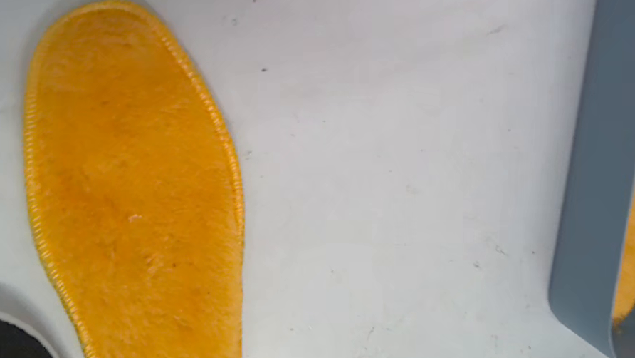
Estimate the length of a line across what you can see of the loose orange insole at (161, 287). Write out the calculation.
True size ≈ 7.0 cm
Edge pixels: (59, 299), (241, 278)
Apparent size = √((241 − 59)² + (299 − 278)²) = 183 px
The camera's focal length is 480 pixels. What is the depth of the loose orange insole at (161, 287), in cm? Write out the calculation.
Depth = focal length × true size ÷ apparent size = 480 × 7.0 ÷ 183 = 18.4 cm
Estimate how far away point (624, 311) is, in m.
0.286
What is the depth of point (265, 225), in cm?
21.6
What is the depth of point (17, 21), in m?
0.172
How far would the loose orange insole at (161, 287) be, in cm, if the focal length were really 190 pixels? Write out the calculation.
Depth = focal length × true size ÷ apparent size = 190 × 7.0 ÷ 183 = 7.3 cm
